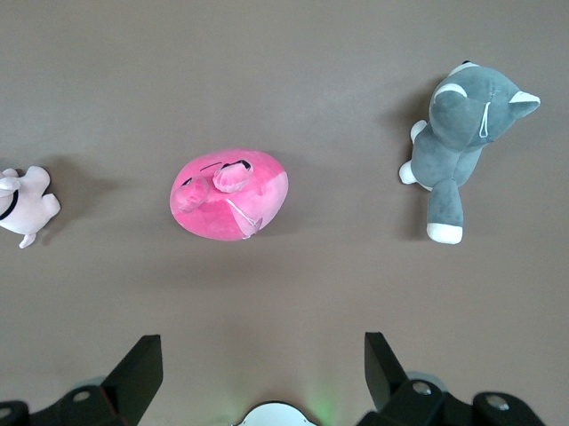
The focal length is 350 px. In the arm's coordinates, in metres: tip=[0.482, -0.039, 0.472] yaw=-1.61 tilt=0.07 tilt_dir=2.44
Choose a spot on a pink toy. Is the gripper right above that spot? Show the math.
Pink toy: at (228, 193)
Spot straight below the gripper: (288, 203)
Offset right in the image ≈ -0.080 m
Offset up in the image ≈ 0.037 m
Image right, in the arm's axes = (cos(yaw), sin(yaw)) = (cos(-1.61), sin(-1.61)) = (-0.039, -0.999)
Image up, in the arm's axes = (-sin(yaw), cos(yaw)) = (0.999, -0.039)
Move = offset right × image right + offset up × image up = -0.080 × (-0.039, -0.999) + 0.037 × (0.999, -0.039) = (0.040, 0.078) m
Goal = tip + move = (0.482, -0.039) + (0.040, 0.078) = (0.522, 0.039) m
Distance to move = √(0.040² + 0.078²) = 0.088 m
Lined up (within 0.02 m)? 0.088 ≥ 0.02, so no
